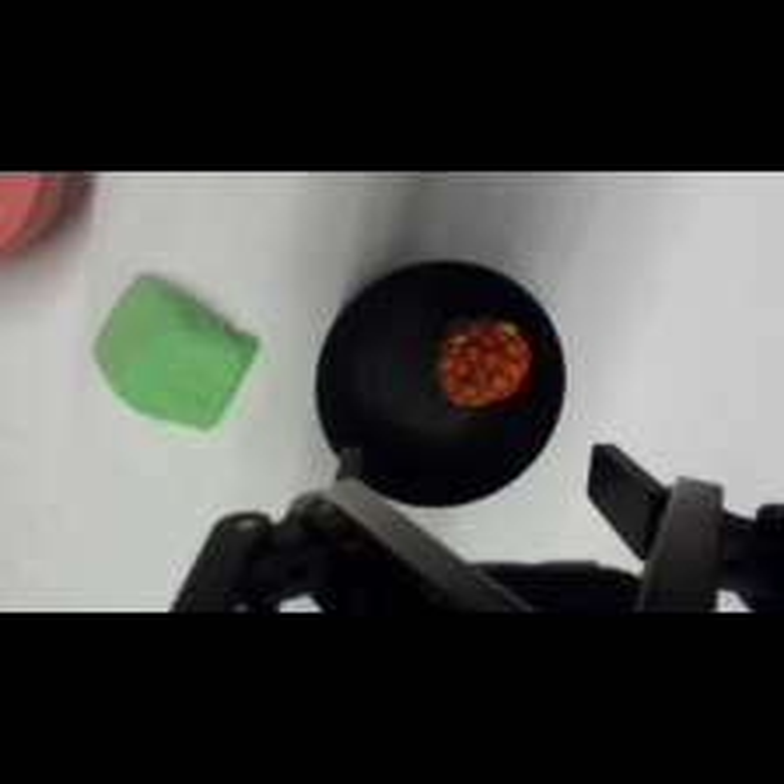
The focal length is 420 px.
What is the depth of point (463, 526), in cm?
38.6
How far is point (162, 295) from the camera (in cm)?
29.2
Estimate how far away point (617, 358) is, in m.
0.36
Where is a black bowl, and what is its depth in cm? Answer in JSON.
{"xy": [376, 439], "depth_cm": 33.8}
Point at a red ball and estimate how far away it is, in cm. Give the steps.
Position in the image: (484, 362)
Edge pixels: (435, 362), (530, 362)
Span in the image = 530 - 435 = 95 px
Real span ~ 6.8 cm
Distance = focal length * real span / span in the image = 420 * 6.8 / 95 = 30.1 cm
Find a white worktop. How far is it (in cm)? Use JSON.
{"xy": [701, 281], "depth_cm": 35.5}
